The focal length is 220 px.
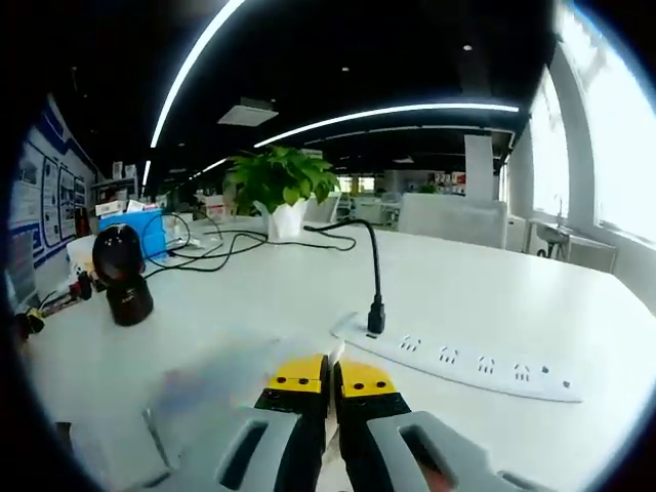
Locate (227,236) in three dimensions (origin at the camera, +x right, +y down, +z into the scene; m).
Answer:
(-0.432, -0.061, 0.741)

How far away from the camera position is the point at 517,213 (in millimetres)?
3473

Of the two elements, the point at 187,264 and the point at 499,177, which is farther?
the point at 499,177

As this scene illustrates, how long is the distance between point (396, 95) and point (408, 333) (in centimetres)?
382.2

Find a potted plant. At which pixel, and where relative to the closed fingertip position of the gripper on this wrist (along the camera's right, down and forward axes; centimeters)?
(277, 183), offset (-19.8, -25.5, 46.6)

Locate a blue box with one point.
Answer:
(137, 223)

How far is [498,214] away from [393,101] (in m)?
3.457

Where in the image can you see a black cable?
(376,277)

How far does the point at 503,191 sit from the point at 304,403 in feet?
19.862

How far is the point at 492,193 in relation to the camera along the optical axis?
3929 millimetres

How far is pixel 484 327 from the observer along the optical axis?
21.4 centimetres

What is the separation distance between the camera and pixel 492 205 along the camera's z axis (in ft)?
2.158

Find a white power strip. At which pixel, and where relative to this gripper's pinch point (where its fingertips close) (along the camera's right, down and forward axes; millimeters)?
[462, 358], offset (109, 49, 44)

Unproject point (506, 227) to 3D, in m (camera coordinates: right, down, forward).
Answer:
(0.602, -0.093, 0.619)

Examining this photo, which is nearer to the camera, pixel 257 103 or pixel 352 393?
pixel 352 393

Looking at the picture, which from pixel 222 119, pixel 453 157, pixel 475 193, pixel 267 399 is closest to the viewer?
pixel 267 399

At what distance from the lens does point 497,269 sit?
39.9 cm

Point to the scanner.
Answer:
[121, 277]

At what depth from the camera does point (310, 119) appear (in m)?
3.858

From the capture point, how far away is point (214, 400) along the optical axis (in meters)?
0.117

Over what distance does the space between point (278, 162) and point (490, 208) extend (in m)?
0.748

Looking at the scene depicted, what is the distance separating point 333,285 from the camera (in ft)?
1.148
